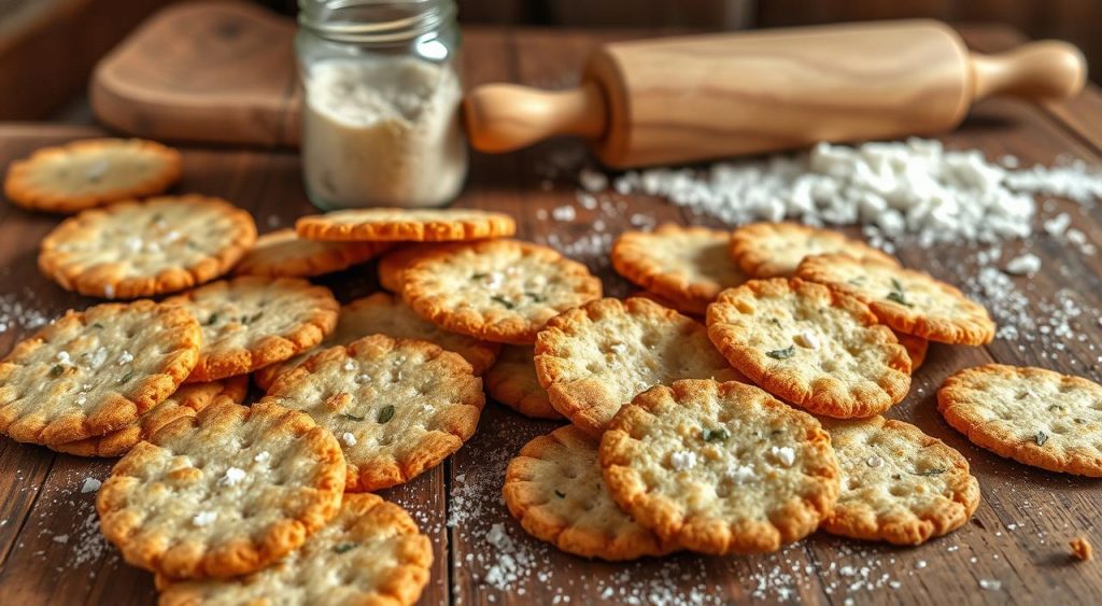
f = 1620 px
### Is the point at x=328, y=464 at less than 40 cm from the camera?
no

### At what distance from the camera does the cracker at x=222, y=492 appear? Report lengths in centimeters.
around 48.8 cm

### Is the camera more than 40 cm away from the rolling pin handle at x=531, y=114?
yes

